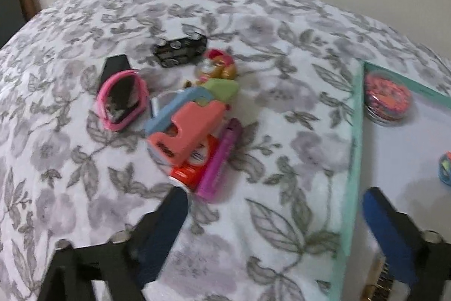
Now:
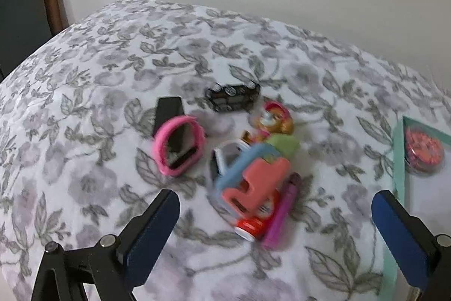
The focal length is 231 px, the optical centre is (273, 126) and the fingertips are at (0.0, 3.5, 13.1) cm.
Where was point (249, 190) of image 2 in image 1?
[178, 134]
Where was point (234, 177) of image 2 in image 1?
[162, 122]
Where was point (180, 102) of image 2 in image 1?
[126, 59]
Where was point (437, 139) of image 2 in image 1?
[404, 85]
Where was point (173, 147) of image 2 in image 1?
[118, 104]
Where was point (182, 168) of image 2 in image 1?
[125, 122]
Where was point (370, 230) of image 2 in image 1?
[323, 181]
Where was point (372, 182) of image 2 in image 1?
[327, 130]
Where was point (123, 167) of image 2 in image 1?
[76, 130]
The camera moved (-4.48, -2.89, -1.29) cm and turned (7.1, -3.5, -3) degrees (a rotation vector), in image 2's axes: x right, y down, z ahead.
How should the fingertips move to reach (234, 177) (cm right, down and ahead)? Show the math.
Same point in image 1: (162, 122)
Lens distortion: too large to triangulate
Depth by eye ≈ 18.3 cm
Right of the camera ≈ -3.2 cm
Down from the camera ≈ 4.2 cm
Offset = (right, down, depth) - fingertips = (-3.2, 4.2, 18.3) - (0.0, 3.5, 13.1) = (-3.2, 0.7, 5.2) cm
Is that point where the fingertips would close? no
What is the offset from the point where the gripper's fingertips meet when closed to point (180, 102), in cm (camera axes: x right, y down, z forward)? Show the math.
Same point in image 1: (126, 59)
Lens distortion: too large to triangulate
Depth by eye ≈ 24.4 cm
Right of the camera ≈ -10.4 cm
Down from the camera ≈ -2.7 cm
Offset = (right, down, depth) - fingertips = (-10.4, -2.7, 24.4) - (0.0, 3.5, 13.1) = (-10.4, -6.2, 11.3) cm
Is that point where the fingertips would close? no
